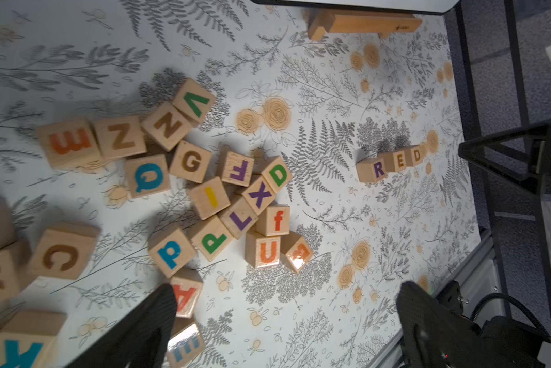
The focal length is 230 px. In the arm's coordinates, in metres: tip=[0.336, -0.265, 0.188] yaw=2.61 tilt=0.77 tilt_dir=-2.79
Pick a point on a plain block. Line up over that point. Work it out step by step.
Plain block: pixel (191, 161)
Where the gripper would land: (204, 234)
Offset right in the image ~ -0.014 m
Offset up in the image ~ 0.064 m
Image right, in the arm's axes = (cos(yaw), sin(yaw)) = (cos(2.61), sin(2.61)) = (-0.862, 0.507)
Image up, in the arm's axes = (-sin(yaw), cos(yaw)) = (-0.507, -0.862)
Move = offset right * image right + offset up * image up = -0.014 * (-0.862, 0.507) + 0.064 * (-0.507, -0.862) = (-0.020, -0.062) m
Goal = tip + move = (0.336, -0.265) + (-0.020, -0.062) = (0.316, -0.327) m
Distance to move = sqrt((-0.020)**2 + (-0.062)**2) = 0.065 m
Lined up already (within 0.02 m)? 0.065 >= 0.02, so no
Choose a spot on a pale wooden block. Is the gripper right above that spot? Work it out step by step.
Pale wooden block: pixel (170, 249)
Where the gripper would land: (204, 234)
Offset right in the image ~ -0.028 m
Offset up in the image ~ -0.010 m
Image right, in the arm's axes = (cos(yaw), sin(yaw)) = (cos(2.61), sin(2.61)) = (-0.862, 0.507)
Image up, in the arm's axes = (-sin(yaw), cos(yaw)) = (-0.507, -0.862)
Move = offset right * image right + offset up * image up = -0.028 * (-0.862, 0.507) + (-0.010) * (-0.507, -0.862) = (0.029, -0.006) m
Goal = tip + move = (0.336, -0.265) + (0.029, -0.006) = (0.365, -0.271) m
Distance to move = sqrt(0.029**2 + (-0.006)**2) = 0.030 m
Lined up (within 0.02 m)? 0.030 >= 0.02, so no
